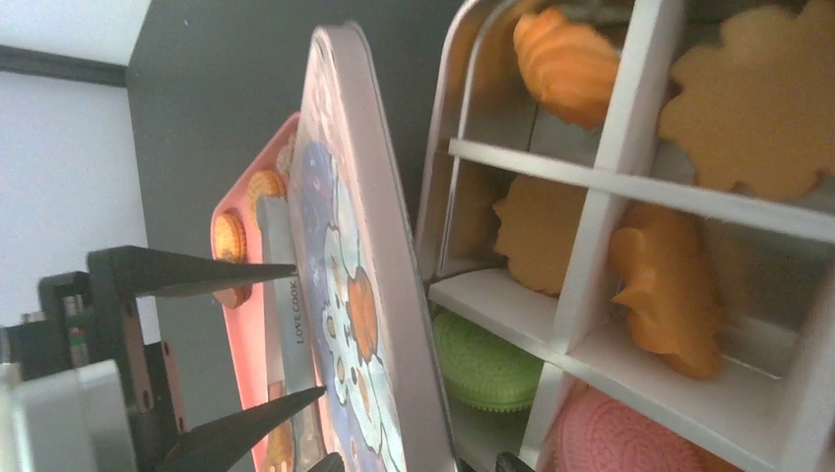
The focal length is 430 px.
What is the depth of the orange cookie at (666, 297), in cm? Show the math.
True size ≈ 4.3 cm
Endpoints: (636, 206), (693, 377)
Apparent size = √((693 - 636)² + (377 - 206)²) = 180 px
Distance from the camera = focal length · true size / apparent size = 430 · 4.3 / 180 = 10.3 cm
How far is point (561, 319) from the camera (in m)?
0.107
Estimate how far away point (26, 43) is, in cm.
62.7
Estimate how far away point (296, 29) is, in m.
0.278
